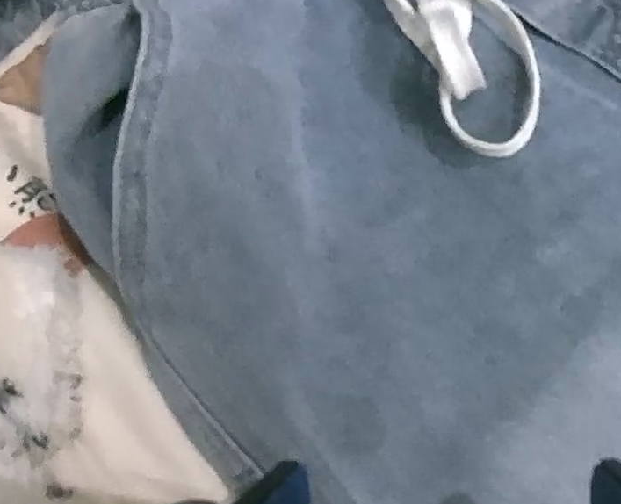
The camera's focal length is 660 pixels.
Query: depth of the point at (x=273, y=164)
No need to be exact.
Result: 26cm
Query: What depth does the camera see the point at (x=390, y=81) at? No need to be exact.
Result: 29cm
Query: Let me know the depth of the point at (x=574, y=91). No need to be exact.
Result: 27cm
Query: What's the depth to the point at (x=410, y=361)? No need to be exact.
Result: 25cm
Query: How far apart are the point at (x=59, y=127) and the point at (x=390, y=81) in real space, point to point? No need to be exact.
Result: 15cm
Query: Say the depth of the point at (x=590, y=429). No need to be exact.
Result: 24cm
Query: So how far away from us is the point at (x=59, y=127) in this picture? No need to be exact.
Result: 25cm
